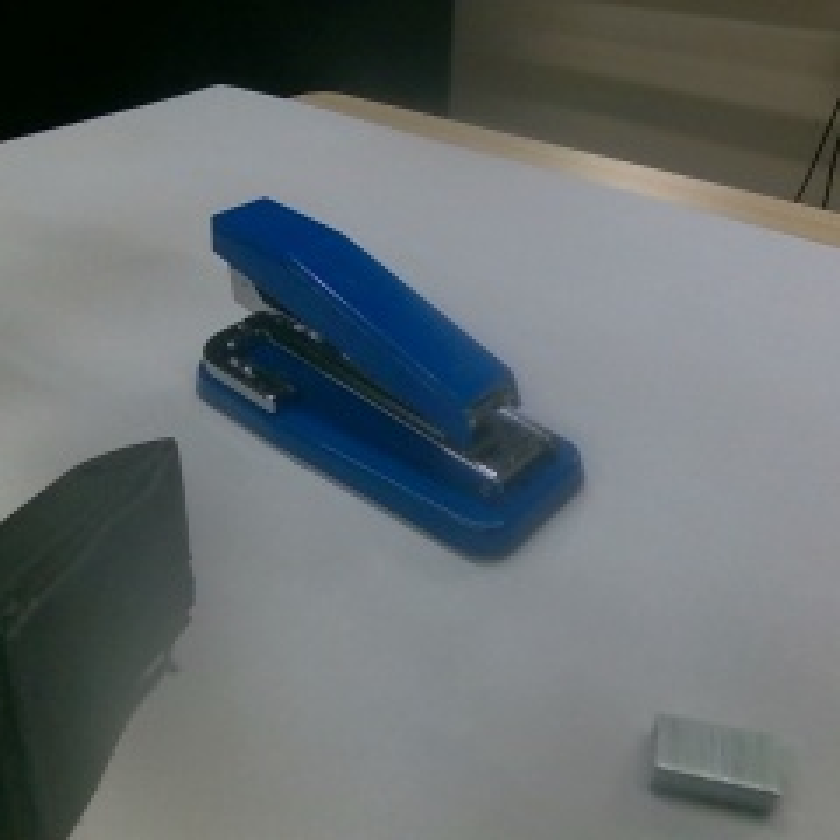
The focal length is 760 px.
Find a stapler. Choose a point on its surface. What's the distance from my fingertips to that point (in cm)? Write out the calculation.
Where the fingertips would meet: at (520, 463), depth ≈ 11.2 cm
Stapler: at (344, 372), depth ≈ 23.1 cm
Forward = object depth - fingertip depth = 23.1 - 11.2 = 11.9 cm
Right of the fingertips ≈ -4.4 cm
Down from the fingertips ≈ -2.0 cm
Total distance = √(forward² + right² + down²) = √(11.9² + (-4.4)² + (-2.0)²) = 12.8 cm
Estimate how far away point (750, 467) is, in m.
0.231
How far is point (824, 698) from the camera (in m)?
0.169
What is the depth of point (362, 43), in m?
1.186
